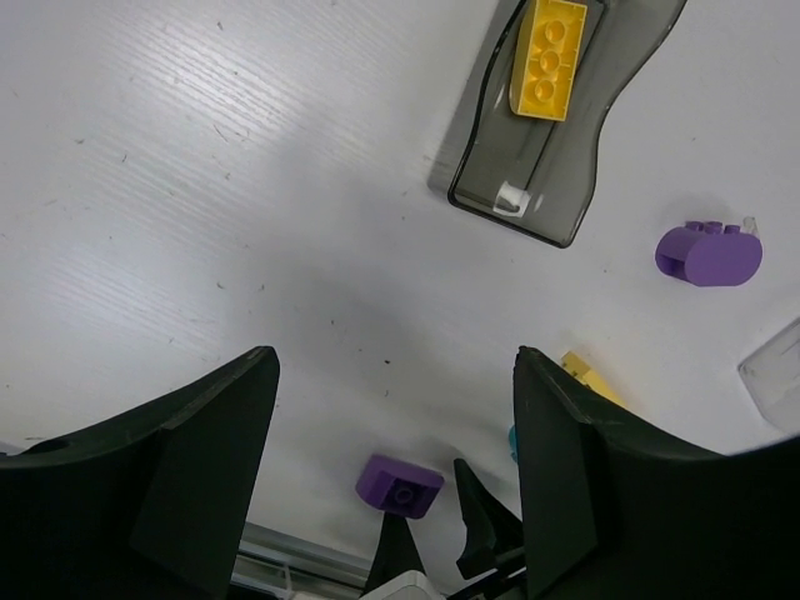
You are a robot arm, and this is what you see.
Query: In the image, does the small purple lego at (400, 483) appear up or down from the rounded purple lego at (709, 254)?
1. down 2. up
Result: 1.
Query: Moving the small purple lego at (400, 483) horizontally to reach the rounded purple lego at (709, 254): right or left?
1. right 2. left
Result: 1.
